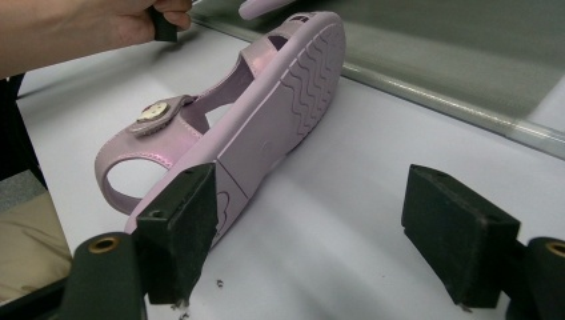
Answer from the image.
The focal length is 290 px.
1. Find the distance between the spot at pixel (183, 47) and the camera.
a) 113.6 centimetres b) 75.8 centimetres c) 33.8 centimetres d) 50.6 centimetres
c)
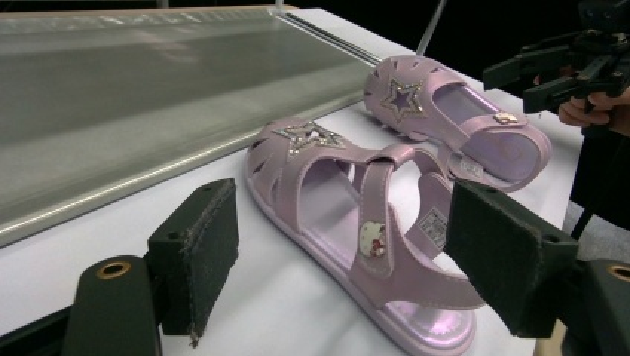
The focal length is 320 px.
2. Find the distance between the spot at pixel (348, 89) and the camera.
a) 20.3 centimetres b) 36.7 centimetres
b)
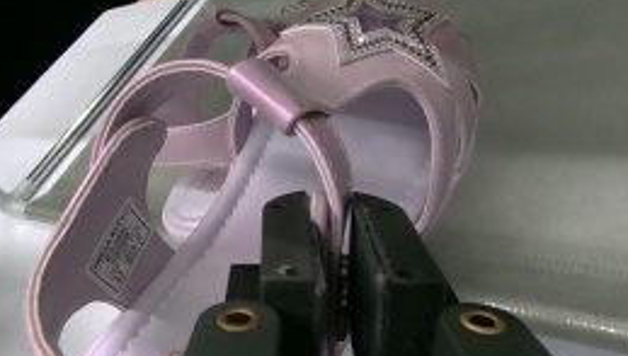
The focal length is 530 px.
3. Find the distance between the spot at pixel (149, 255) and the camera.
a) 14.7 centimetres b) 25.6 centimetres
a)
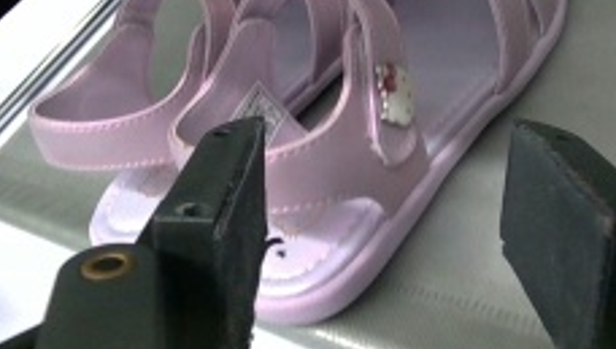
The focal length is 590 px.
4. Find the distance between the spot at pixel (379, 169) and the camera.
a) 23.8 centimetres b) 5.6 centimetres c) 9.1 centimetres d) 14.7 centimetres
d)
